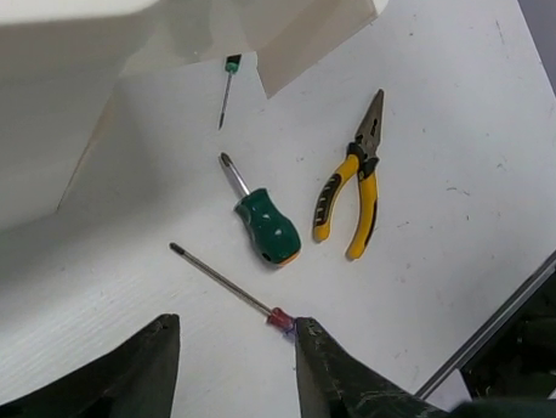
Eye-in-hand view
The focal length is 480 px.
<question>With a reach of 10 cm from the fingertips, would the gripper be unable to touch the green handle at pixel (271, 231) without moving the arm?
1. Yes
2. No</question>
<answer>1</answer>
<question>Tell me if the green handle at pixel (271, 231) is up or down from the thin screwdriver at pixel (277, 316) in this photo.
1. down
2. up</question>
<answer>2</answer>
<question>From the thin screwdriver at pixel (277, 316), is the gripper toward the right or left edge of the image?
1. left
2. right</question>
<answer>1</answer>
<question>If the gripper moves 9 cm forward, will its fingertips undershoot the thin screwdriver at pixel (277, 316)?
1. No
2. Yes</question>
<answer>2</answer>
